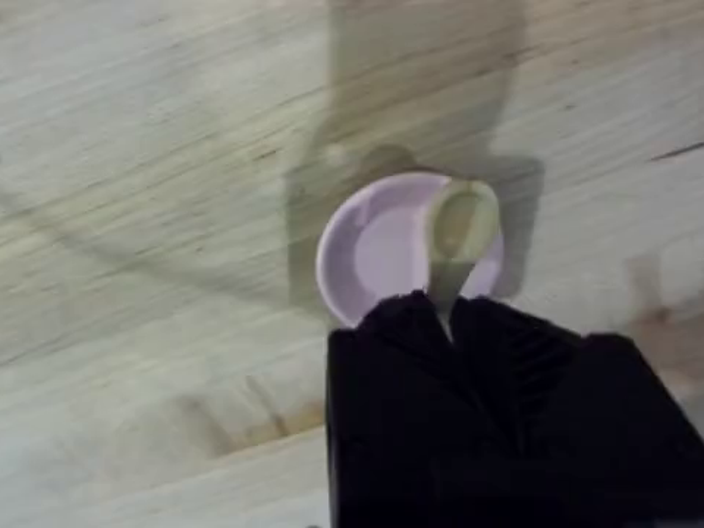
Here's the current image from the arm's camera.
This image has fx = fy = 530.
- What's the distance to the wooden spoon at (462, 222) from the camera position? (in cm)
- 19.8 centimeters
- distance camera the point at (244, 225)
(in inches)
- 8.7 inches
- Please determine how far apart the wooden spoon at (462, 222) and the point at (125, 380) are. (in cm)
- 17.2 centimeters
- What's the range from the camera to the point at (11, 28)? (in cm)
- 17.7 centimeters
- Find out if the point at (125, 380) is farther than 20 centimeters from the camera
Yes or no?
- Yes
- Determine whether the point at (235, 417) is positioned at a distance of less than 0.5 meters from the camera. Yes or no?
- Yes
